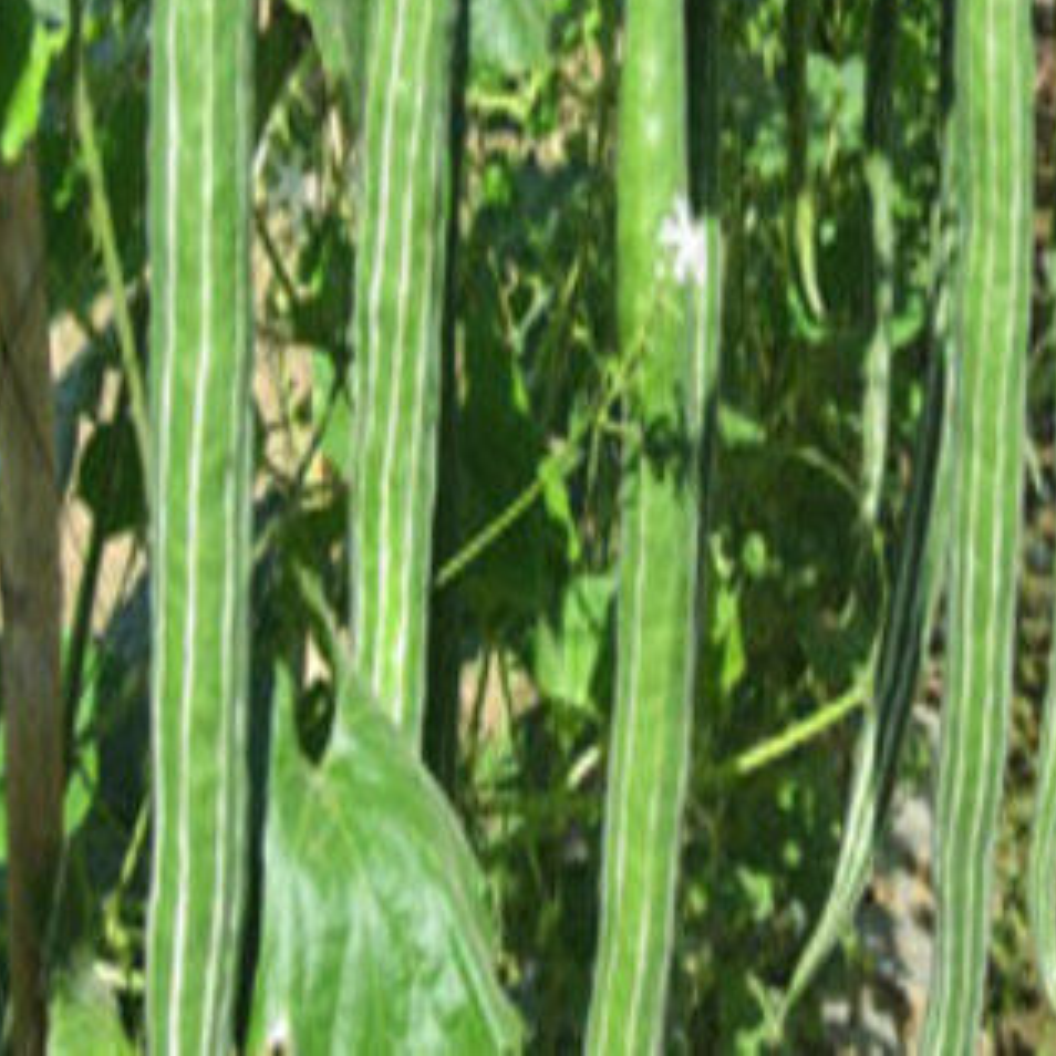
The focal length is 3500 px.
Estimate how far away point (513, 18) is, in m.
2.370
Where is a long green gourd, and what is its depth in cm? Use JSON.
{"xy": [898, 606], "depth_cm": 254.3}
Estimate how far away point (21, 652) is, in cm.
217.9
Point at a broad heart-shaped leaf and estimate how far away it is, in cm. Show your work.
Pixel: (370, 901)
Edge pixels: (343, 662), (403, 1047)
Apparent size = √((403 - 343)² + (1047 - 662)²) = 390 px
True size ≈ 22.5 cm
Depth = focal length · true size / apparent size = 3500 · 22.5 / 390 = 201.9 cm
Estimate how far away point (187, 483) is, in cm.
190.2
